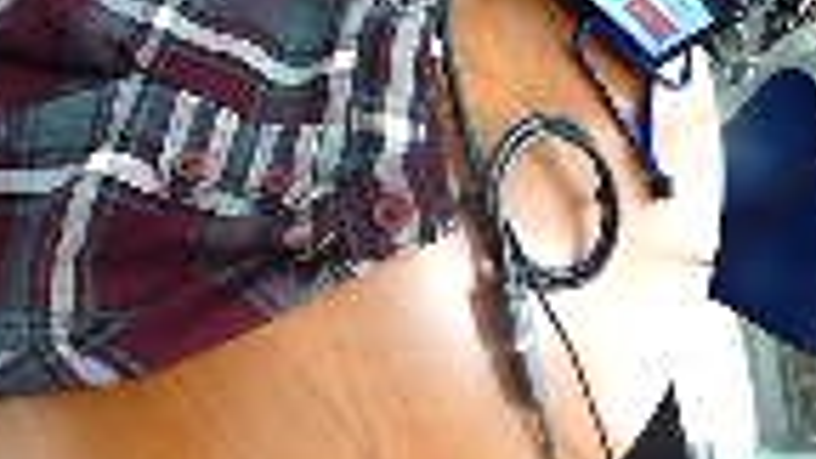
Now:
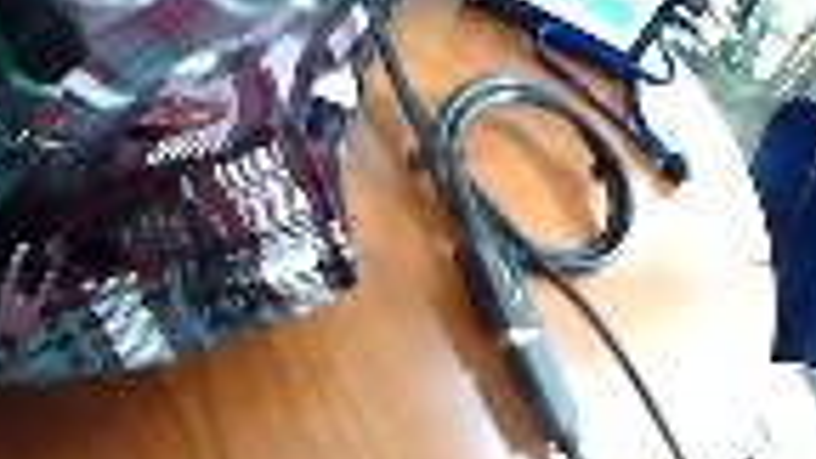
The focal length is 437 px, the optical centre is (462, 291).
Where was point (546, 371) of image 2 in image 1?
[533, 367]
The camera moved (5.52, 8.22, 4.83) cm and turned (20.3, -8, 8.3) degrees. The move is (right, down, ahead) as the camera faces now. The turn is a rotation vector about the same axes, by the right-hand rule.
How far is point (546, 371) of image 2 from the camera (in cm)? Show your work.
Match in image 1: (533, 367)
Lens distortion: small
With the camera's turn undone = (533, 367) rotated by (-20.3, 8, -8.3) degrees = (637, 532)
Disparity in y = 532 − 371 = 161 px
Pixels from centre = 532 − 291 = 241 px
Depth = (focal length × move down − pixels from centre × move ahead) / disparity = (437 × 8.22 − 241 × 4.83) / 161 = (3592.14 − 1164.03) / 161 = 2428.11 / 161 = 15.1 cm
